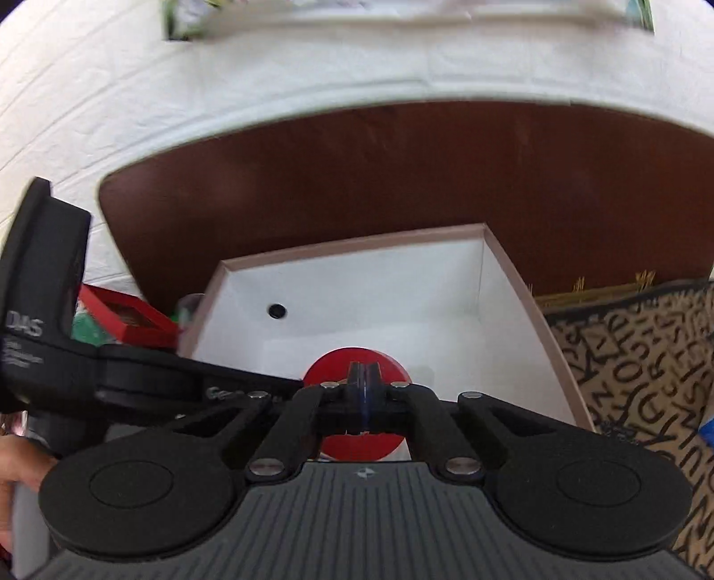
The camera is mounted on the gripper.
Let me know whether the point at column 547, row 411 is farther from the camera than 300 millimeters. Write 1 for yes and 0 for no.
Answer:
0
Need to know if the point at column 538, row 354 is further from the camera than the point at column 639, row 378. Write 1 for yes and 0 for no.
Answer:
0
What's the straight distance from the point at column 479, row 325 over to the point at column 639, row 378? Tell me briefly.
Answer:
Around 201 millimeters.
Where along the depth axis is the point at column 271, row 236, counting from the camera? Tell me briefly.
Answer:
About 324 millimeters.
